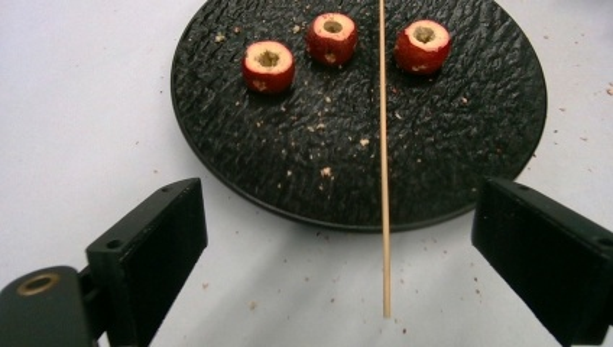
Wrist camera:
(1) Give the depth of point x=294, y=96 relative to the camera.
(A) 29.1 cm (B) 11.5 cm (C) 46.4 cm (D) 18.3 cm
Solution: (D)
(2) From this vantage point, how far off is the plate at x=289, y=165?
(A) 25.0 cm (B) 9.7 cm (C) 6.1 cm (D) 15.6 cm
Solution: (D)
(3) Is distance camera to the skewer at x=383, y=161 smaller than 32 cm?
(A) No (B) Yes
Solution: (B)
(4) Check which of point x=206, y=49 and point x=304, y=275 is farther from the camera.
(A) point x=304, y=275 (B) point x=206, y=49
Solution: (B)
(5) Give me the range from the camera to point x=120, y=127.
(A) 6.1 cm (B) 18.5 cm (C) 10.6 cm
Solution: (B)
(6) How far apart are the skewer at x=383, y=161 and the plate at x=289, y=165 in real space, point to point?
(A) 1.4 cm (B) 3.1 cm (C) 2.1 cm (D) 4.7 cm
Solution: (D)
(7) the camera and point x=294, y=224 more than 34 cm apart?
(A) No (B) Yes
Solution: (A)
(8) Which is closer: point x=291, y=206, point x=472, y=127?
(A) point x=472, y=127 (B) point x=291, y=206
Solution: (B)
